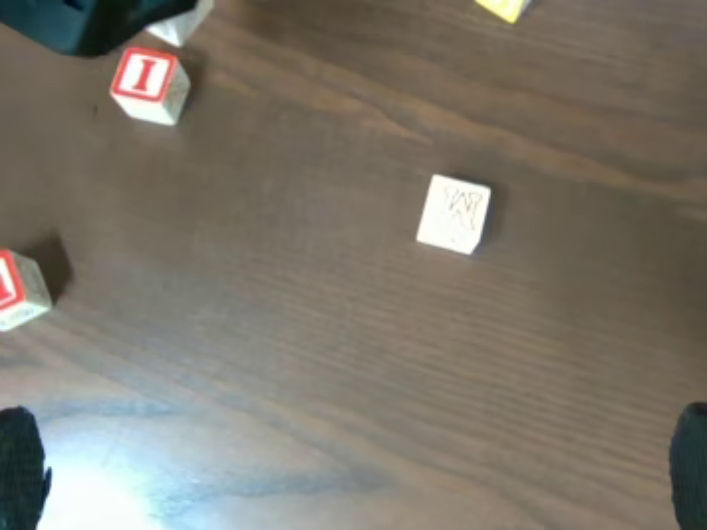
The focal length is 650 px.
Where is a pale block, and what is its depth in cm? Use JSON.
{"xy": [457, 203], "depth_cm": 32.5}
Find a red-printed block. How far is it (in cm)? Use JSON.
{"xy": [151, 82], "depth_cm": 34.9}
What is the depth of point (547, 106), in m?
0.371
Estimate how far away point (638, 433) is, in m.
0.321
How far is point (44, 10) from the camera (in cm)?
18.8
